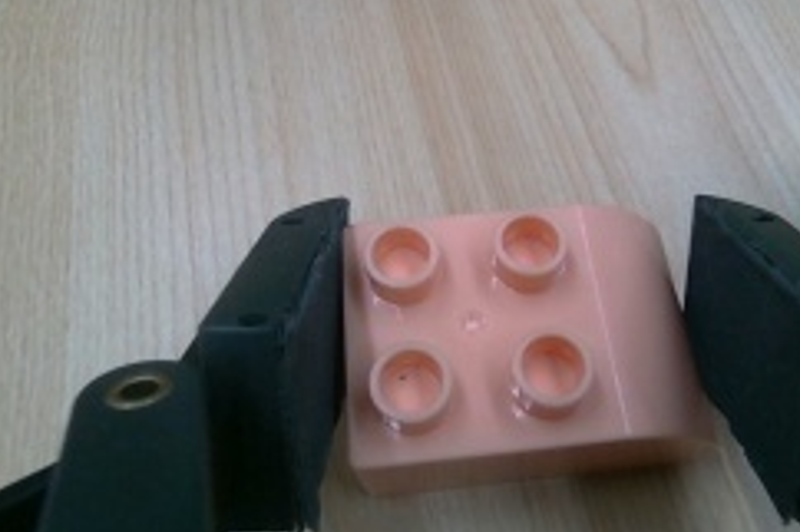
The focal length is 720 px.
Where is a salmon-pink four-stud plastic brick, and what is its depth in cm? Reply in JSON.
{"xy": [514, 351], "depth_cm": 8.2}
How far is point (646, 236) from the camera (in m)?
0.091
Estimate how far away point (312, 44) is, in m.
0.140
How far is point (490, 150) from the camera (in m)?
0.127
